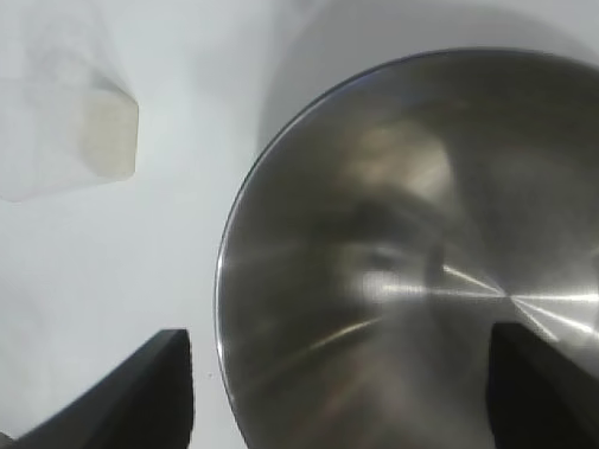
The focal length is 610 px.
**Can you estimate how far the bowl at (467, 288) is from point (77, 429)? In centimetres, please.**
22.9

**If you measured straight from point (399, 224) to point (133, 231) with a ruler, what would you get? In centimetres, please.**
15.9

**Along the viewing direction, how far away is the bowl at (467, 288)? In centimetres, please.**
28.6

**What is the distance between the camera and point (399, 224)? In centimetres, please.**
29.2

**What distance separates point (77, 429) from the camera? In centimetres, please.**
8.4

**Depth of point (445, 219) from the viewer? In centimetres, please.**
28.5

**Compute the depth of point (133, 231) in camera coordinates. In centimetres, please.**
35.9

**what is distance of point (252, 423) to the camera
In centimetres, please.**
26.7

